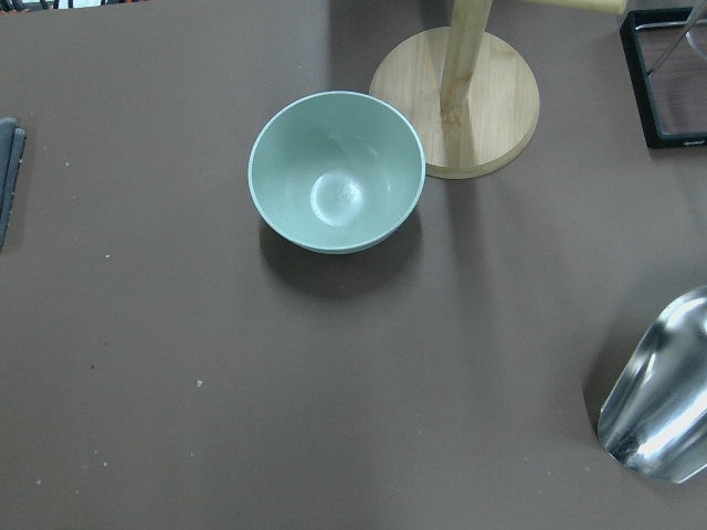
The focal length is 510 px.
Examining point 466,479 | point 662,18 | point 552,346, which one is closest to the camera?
point 466,479

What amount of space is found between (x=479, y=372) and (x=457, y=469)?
0.237ft

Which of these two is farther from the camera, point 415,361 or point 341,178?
point 341,178

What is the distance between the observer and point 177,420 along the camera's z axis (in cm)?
39.2

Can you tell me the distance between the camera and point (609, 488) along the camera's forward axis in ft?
1.187

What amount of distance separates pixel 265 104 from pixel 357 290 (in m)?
0.196

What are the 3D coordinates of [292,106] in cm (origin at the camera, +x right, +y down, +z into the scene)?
(-4.9, -12.3, 40.1)

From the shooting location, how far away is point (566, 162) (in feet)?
1.432

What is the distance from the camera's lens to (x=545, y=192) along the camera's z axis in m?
0.429

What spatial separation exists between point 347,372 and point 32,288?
0.275m

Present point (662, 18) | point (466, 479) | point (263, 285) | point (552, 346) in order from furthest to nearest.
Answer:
point (662, 18)
point (263, 285)
point (552, 346)
point (466, 479)

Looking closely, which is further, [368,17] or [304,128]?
[368,17]

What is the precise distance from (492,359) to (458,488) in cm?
9.7

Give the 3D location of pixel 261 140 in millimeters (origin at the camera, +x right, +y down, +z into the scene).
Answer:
(-72, -95, 395)

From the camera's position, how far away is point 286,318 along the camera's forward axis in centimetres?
41.0

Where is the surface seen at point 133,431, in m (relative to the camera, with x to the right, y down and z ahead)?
(-0.170, 0.129, 0.391)

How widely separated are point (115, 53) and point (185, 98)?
9.2 cm

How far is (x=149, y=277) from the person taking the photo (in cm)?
42.6

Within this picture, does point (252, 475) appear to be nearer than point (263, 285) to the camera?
Yes

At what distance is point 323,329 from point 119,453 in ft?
0.589

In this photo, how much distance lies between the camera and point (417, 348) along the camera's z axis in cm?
39.8

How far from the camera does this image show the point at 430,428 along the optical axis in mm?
380

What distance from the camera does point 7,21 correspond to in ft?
1.683
